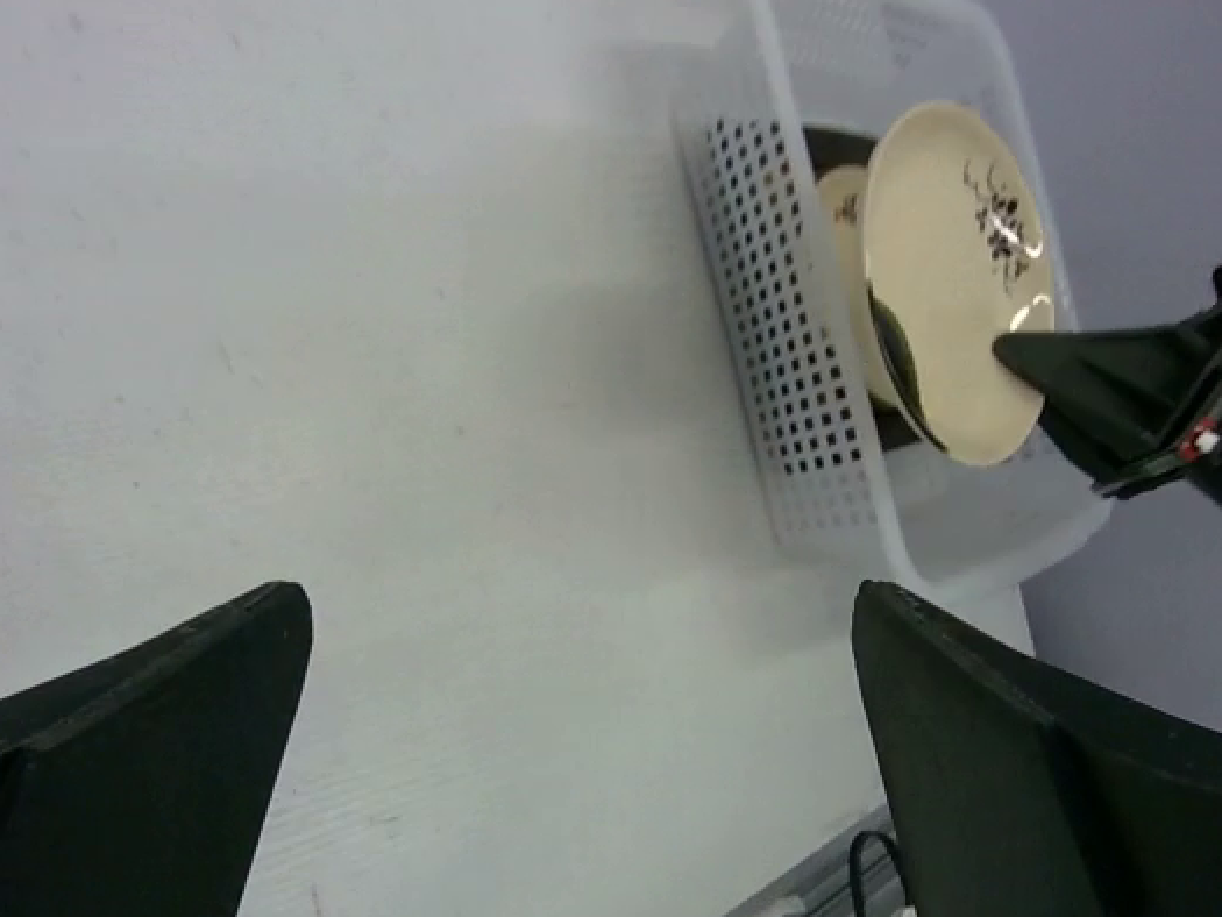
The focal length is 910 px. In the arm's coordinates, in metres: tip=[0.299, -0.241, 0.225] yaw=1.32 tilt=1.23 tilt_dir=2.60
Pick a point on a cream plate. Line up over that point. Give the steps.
Cream plate: at (957, 252)
Where the gripper would land: (197, 667)
Gap right in the picture ~ 0.291 m
Gap up in the picture ~ 0.202 m
Picture right, in the arm's axes = (cos(yaw), sin(yaw)) = (cos(1.32), sin(1.32)) = (0.248, 0.969)
Picture up, in the arm's axes = (-sin(yaw), cos(yaw)) = (-0.969, 0.248)
Move = gap right * picture right + gap up * picture up = 0.291 * (0.248, 0.969) + 0.202 * (-0.969, 0.248) = (-0.124, 0.332) m
Goal = tip + move = (0.299, -0.241) + (-0.124, 0.332) = (0.175, 0.091) m
Distance to move = sqrt((-0.124)**2 + 0.332**2) = 0.354 m
Lined up before the move (within 0.02 m)? 0.354 >= 0.02, so no
